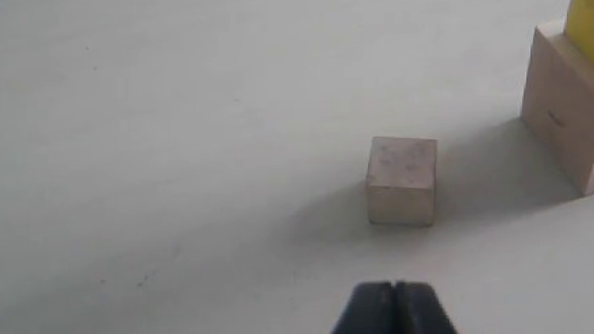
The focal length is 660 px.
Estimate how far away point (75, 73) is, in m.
0.516
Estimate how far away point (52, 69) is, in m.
0.521
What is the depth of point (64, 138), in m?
0.472
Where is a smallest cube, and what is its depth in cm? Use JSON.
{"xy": [402, 164], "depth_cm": 39.4}
